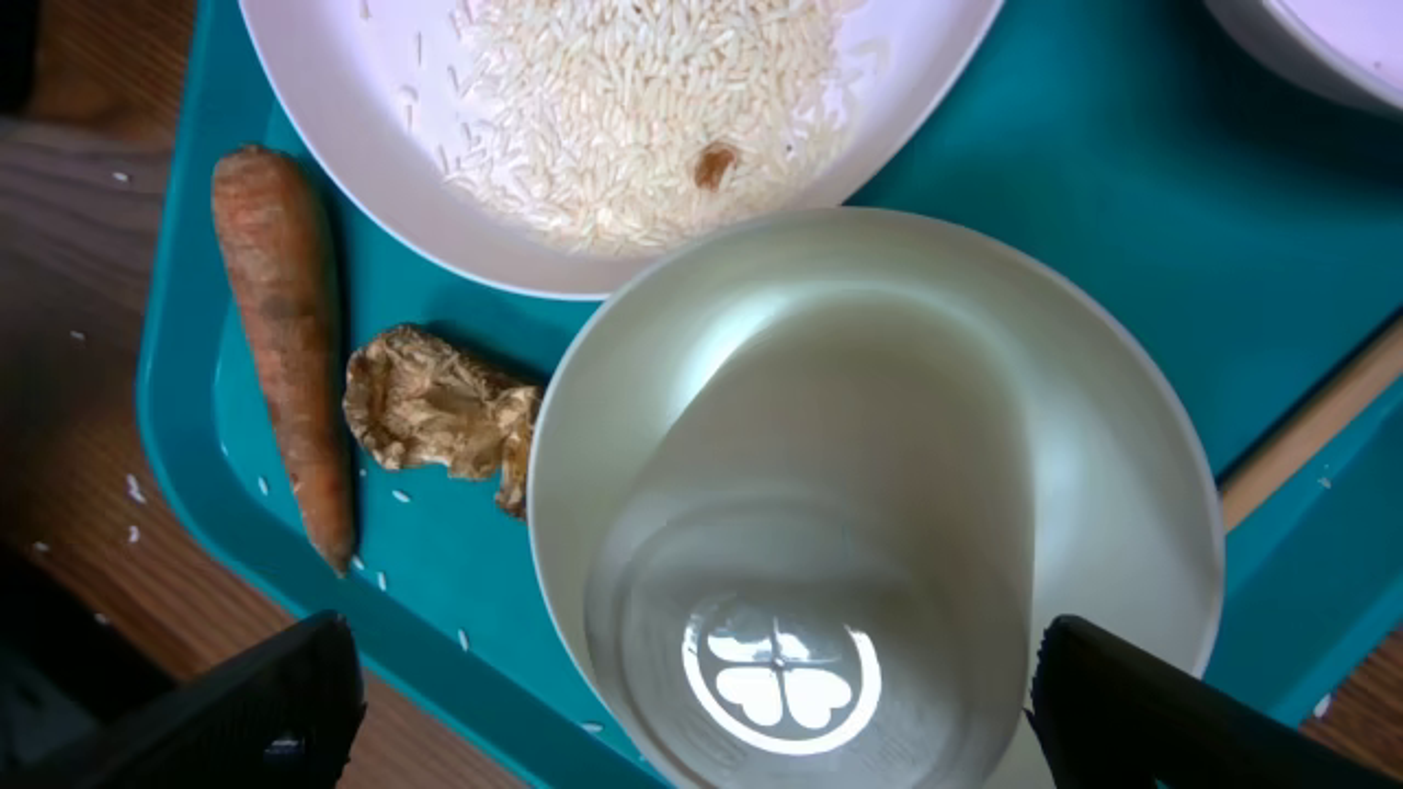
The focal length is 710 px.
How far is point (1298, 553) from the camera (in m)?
0.140
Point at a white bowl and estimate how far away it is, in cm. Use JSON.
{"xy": [880, 483], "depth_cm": 8.2}
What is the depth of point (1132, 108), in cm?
13.7
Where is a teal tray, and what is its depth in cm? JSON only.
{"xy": [1097, 152], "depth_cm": 14.0}
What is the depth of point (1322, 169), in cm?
12.9
